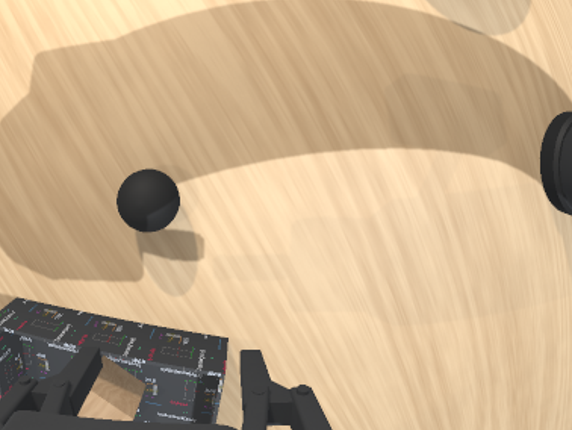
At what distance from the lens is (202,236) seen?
250 millimetres

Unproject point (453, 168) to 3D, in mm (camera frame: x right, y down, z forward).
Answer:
(124, -37, 259)

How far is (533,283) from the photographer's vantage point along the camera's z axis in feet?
0.945

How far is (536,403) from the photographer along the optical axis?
32.5 centimetres

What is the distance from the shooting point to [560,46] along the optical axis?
24.7 centimetres

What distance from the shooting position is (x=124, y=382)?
24.9 centimetres

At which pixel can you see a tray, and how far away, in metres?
(118, 341), 0.226 metres

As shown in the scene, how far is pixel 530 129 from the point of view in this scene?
259mm

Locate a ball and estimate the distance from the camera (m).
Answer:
[149,200], 0.203 m

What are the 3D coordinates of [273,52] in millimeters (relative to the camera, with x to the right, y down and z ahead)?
(-6, -107, 230)

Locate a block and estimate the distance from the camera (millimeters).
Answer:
[112,394], 229 millimeters

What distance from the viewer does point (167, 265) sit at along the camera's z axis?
25.1 centimetres

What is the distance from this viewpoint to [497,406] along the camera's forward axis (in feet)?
1.037
